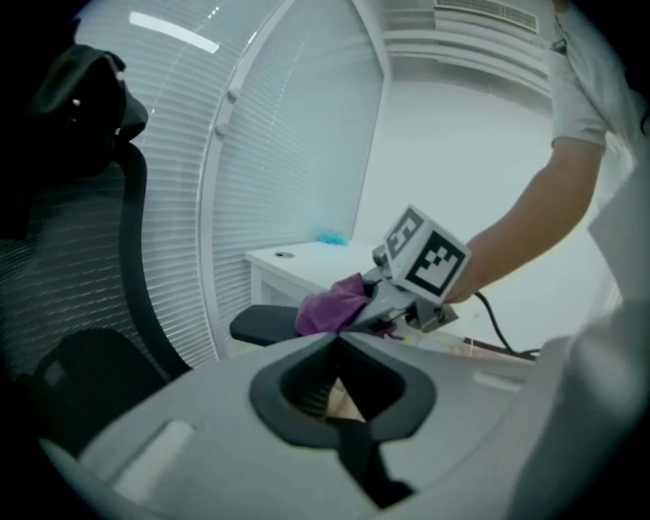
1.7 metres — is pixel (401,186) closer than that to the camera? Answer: yes
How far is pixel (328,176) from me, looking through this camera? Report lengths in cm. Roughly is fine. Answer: Seen from the camera, pixel (328,176) lies at a depth of 76 centimetres.
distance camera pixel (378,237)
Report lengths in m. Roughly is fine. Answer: Pixel (378,237) sits 1.24 metres from the camera.
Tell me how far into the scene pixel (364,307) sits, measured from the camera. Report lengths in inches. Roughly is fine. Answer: Measured from the camera, pixel (364,307) is 7 inches away.
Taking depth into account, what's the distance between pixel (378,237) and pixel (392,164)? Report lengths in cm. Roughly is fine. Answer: As the crow flies, pixel (378,237) to pixel (392,164) is 64 centimetres.
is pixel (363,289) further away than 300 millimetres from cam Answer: no
